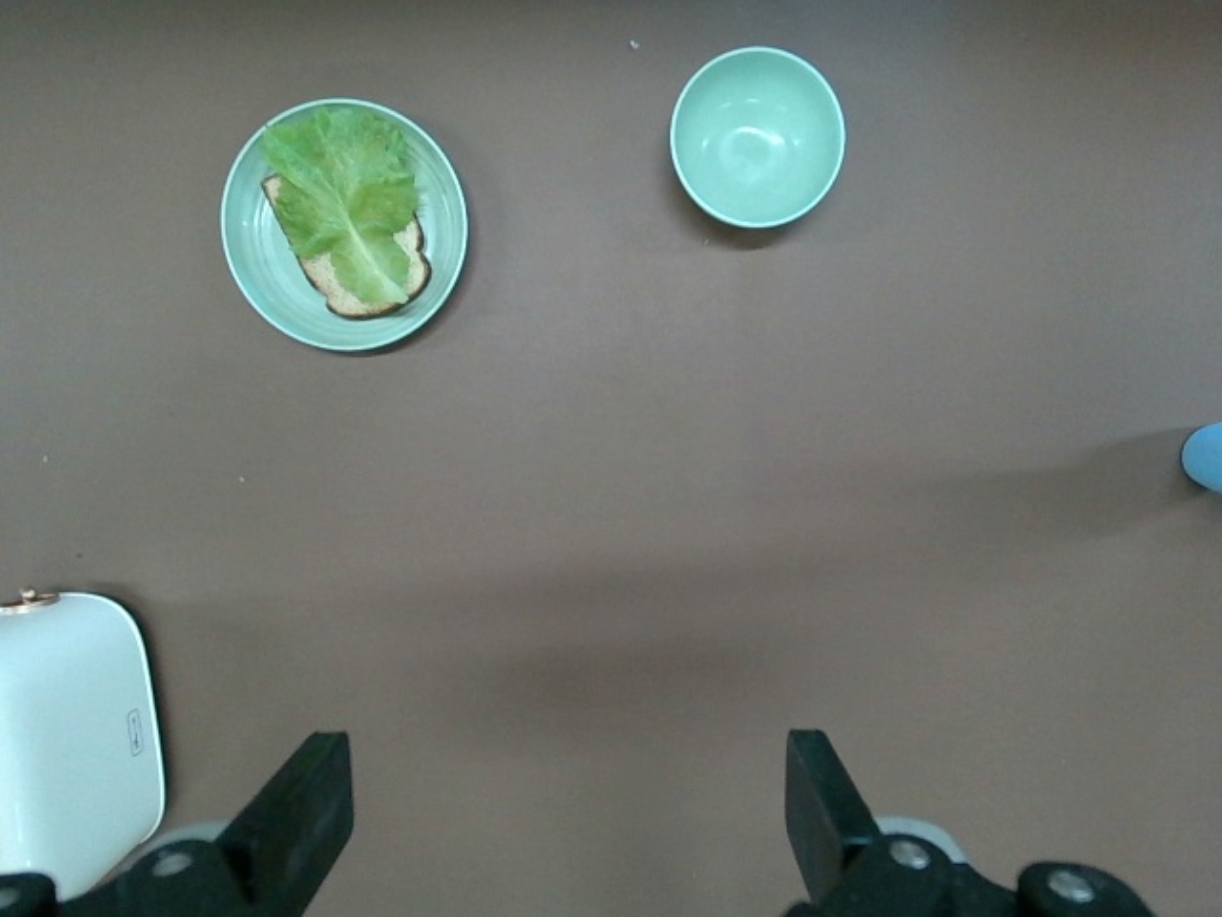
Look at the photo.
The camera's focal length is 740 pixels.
> Would a ruler show the pale green bowl near (x=757, y=123) as wider than 0.1 metres? True or false?
true
> Depth of the pale green bowl near (x=757, y=123) from the viewer (m)? Tell me briefly.
Roughly 0.599 metres.
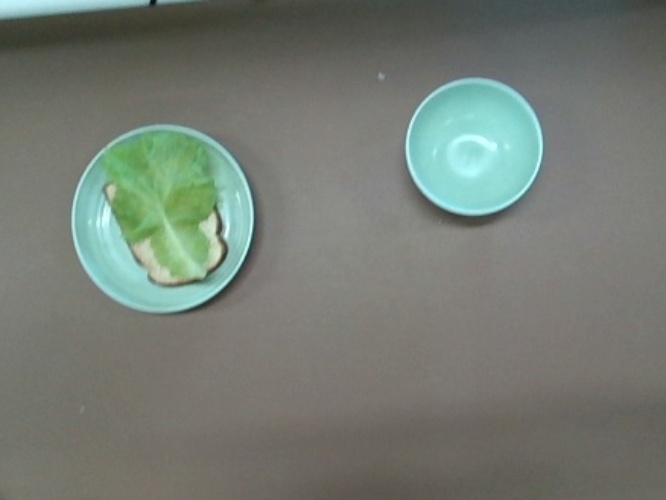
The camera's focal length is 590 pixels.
> Depth of the pale green bowl near (x=475, y=145) from the viewer (m)? Tell me briefly.
Roughly 0.620 metres.
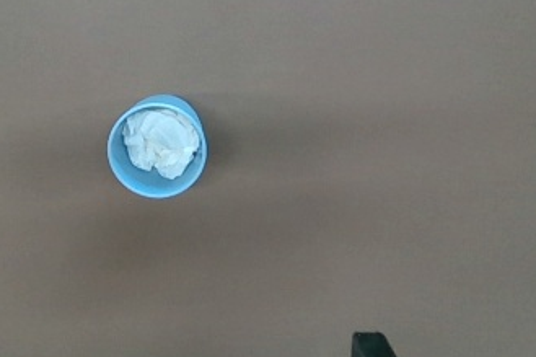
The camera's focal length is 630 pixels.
> Depth of the blue cup near (x=149, y=183) from the viewer (m)? Tell me briefly.
Roughly 0.542 metres.
